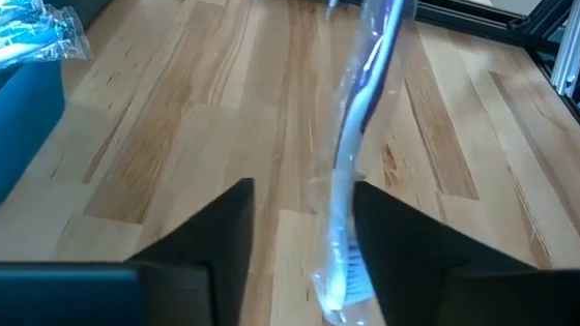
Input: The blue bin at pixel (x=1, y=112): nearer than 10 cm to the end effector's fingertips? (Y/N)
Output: N
